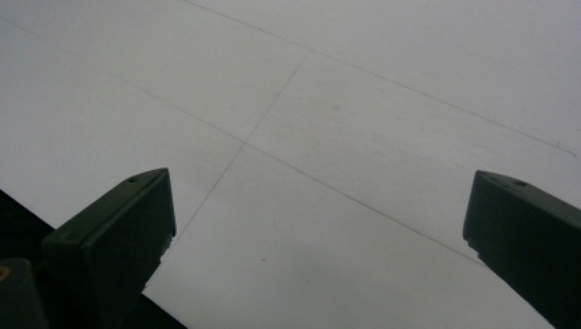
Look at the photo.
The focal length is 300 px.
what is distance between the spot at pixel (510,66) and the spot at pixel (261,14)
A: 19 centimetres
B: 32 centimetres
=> A
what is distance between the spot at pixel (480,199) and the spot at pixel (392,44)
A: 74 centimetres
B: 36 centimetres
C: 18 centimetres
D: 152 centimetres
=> C
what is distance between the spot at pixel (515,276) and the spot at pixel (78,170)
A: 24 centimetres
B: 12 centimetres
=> A
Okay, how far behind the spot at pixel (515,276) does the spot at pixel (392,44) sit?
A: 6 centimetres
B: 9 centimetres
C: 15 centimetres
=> C
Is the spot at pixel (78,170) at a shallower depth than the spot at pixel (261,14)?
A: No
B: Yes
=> B
